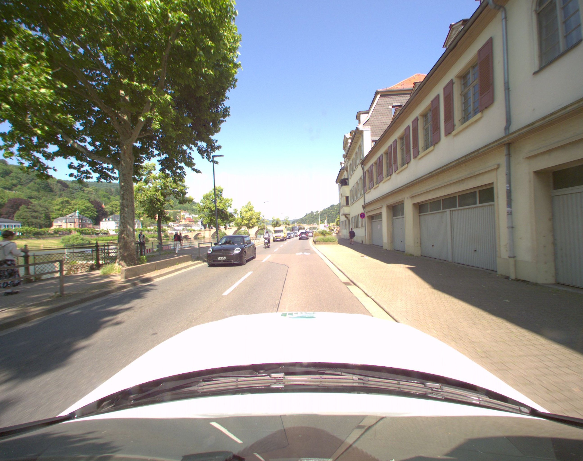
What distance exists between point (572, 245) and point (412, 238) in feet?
22.3

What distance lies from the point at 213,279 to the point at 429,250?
32.9 feet

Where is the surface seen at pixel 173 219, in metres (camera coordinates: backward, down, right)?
(-20.56, -0.87, -11.50)

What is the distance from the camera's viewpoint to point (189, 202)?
71.6 feet

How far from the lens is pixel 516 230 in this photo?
5.93 meters

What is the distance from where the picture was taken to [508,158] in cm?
602

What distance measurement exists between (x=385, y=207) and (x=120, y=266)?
1555 cm

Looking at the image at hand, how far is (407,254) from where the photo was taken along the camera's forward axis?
12168 mm

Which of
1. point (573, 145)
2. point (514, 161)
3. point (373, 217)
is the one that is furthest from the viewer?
point (373, 217)

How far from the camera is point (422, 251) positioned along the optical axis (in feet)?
37.4

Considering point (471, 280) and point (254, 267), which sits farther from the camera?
point (254, 267)

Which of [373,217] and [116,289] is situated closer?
[116,289]

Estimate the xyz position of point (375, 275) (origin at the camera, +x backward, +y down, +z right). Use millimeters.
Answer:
(-7027, 1482, 2578)

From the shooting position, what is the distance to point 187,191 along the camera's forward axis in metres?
20.8

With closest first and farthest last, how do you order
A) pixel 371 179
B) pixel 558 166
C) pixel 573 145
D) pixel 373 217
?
pixel 573 145, pixel 558 166, pixel 371 179, pixel 373 217

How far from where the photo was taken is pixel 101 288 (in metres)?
5.74

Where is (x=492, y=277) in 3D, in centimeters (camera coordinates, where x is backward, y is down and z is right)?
(-619, 135, 559)

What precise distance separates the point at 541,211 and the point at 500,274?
6.48 ft

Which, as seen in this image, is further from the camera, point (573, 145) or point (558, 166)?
point (558, 166)

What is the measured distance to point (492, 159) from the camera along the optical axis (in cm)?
660

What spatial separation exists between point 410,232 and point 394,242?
334 centimetres

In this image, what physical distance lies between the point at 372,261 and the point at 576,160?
6.90 metres

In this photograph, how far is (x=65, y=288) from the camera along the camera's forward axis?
18.1 feet
